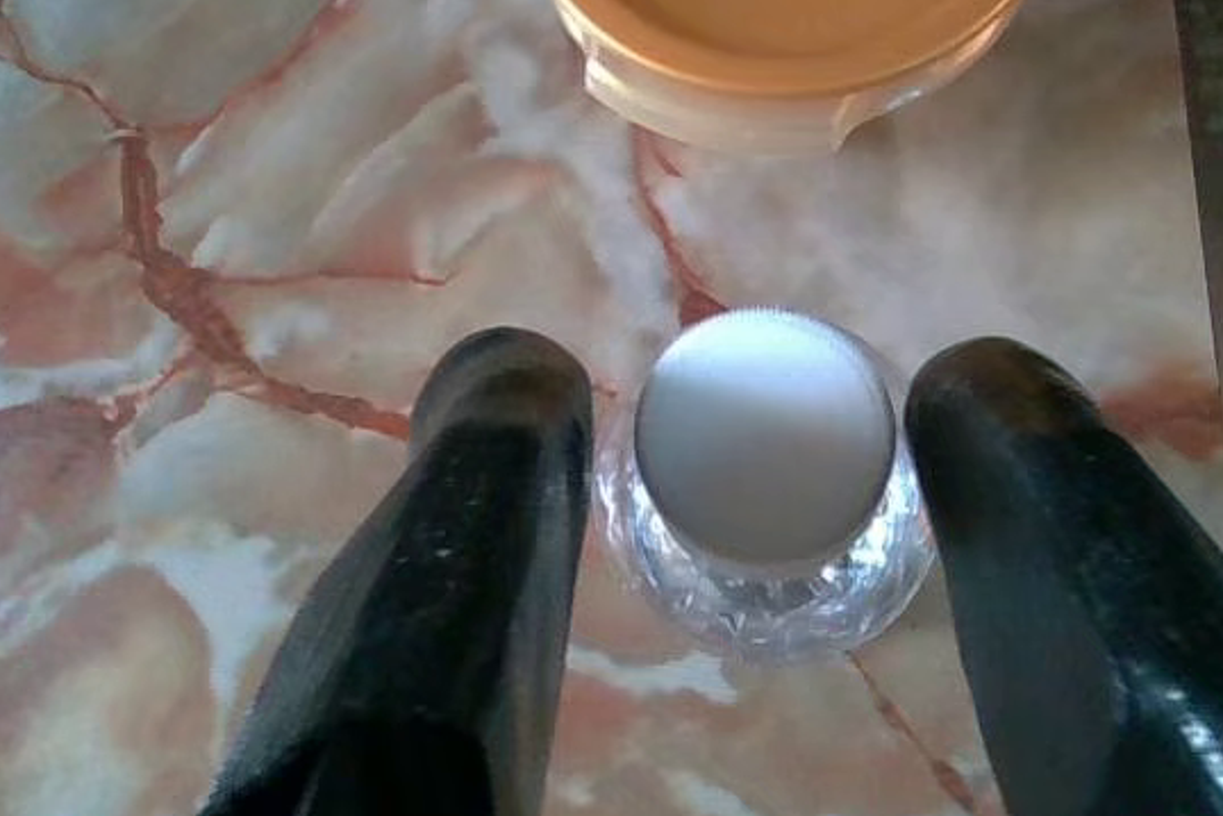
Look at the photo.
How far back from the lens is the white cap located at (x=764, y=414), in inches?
4.0
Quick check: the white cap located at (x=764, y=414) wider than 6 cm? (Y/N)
N
